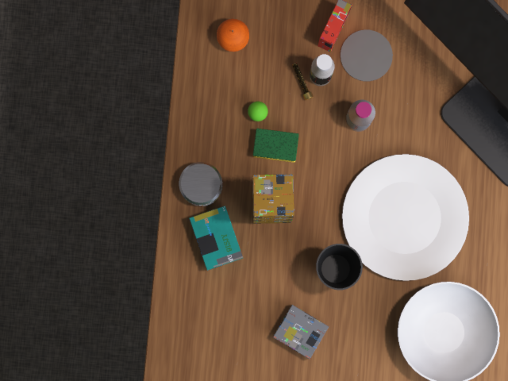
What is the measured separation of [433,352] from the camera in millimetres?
2374

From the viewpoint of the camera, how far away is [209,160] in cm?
241.6

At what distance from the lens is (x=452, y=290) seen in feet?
7.742

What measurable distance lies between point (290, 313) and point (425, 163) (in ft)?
1.317

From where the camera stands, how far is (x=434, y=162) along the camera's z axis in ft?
7.867

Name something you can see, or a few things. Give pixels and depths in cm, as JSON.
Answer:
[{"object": "sponge", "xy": [275, 145], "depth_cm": 239.3}, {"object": "bowl", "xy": [448, 332], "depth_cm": 237.9}]

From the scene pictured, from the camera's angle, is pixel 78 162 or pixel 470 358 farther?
pixel 78 162

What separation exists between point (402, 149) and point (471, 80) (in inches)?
7.75

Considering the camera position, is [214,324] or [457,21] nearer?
[457,21]

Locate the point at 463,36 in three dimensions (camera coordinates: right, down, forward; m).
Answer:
(0.380, -0.278, 2.197)

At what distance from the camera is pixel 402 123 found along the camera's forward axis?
2.424 m

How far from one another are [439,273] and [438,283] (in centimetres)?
6.4

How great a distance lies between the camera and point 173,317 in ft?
7.822

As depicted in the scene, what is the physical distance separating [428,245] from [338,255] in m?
0.179

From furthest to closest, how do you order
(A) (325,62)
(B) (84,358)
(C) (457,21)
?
(B) (84,358) → (A) (325,62) → (C) (457,21)

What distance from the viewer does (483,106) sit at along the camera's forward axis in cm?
241.8

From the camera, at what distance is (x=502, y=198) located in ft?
7.906

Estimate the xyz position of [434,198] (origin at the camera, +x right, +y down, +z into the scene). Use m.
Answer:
(0.358, 0.017, 2.405)
